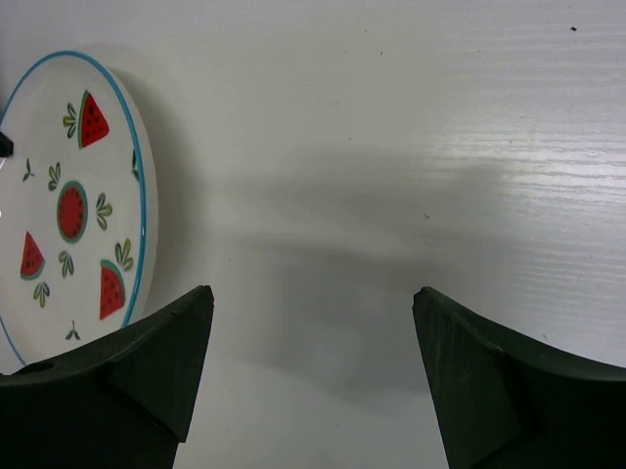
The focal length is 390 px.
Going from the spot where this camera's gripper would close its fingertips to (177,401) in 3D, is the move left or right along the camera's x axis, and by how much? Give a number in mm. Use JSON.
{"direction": "left", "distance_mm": 39}

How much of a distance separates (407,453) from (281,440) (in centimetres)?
7.6

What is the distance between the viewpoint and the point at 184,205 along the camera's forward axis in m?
0.24

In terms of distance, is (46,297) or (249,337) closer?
(249,337)

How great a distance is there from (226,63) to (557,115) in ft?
0.54

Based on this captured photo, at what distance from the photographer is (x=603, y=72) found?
0.497 feet

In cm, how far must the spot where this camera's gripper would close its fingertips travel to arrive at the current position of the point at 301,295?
6.6

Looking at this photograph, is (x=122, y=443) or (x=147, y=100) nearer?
(x=122, y=443)

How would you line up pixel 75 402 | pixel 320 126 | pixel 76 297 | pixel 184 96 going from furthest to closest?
1. pixel 76 297
2. pixel 184 96
3. pixel 320 126
4. pixel 75 402

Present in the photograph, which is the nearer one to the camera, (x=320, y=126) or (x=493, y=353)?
(x=493, y=353)

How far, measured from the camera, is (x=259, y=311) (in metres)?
0.23

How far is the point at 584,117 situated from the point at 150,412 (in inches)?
7.35

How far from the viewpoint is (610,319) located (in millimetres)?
161

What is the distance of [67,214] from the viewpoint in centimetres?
27.2

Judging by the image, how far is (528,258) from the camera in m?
0.17

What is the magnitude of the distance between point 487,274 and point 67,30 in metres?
0.30

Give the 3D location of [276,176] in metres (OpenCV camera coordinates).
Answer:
(-0.024, -0.034, 0.209)

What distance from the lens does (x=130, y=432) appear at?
0.08 m

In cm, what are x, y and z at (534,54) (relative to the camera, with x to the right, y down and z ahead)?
(8.9, -7.7, 15.9)

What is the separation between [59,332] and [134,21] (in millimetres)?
230

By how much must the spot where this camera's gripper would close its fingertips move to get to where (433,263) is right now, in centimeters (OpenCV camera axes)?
(5.7, -1.0, 3.6)

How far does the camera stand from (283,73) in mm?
200

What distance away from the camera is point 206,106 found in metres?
0.22

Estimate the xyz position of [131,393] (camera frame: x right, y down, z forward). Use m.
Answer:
(-0.042, 0.034, 0.084)

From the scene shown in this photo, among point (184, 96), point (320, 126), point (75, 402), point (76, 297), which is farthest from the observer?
point (76, 297)

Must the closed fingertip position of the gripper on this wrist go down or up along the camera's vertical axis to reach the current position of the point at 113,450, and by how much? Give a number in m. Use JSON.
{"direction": "down", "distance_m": 0.021}

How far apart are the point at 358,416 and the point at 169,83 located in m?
0.22
